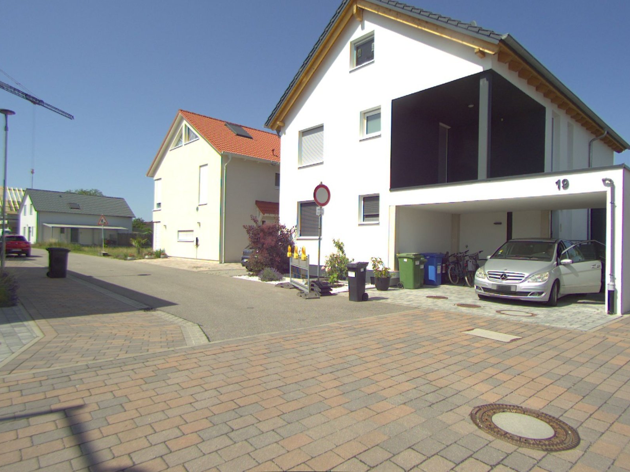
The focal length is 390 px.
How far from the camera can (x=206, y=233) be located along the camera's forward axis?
856 inches

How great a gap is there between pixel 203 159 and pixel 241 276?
10782 millimetres

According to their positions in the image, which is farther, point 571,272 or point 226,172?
point 226,172

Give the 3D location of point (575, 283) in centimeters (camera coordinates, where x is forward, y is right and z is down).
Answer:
(952, 629, 110)

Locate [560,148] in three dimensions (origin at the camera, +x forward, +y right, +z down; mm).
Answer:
(14690, 9146, -3137)

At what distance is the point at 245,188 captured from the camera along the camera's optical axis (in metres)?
22.0

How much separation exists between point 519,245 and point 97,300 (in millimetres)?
11408

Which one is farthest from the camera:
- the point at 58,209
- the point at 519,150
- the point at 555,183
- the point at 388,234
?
the point at 58,209

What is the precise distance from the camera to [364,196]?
13655 millimetres

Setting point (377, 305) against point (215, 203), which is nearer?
point (377, 305)

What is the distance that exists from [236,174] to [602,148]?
1843 centimetres

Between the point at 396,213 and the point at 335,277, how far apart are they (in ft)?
10.5

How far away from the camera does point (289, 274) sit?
13838 mm

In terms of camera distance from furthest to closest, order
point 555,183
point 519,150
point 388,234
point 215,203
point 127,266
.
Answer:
point 215,203, point 127,266, point 519,150, point 388,234, point 555,183

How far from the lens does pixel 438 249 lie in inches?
574

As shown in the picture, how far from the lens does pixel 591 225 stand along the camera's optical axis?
54.8 ft

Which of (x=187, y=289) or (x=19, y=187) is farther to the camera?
(x=19, y=187)

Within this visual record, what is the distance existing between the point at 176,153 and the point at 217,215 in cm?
668

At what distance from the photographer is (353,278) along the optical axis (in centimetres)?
962

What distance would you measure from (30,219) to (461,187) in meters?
60.8

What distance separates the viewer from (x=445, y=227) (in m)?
15.4

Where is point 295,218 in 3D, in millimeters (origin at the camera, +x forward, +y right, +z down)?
(16191, -836, -711)

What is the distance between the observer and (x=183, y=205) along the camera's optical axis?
24.0 m
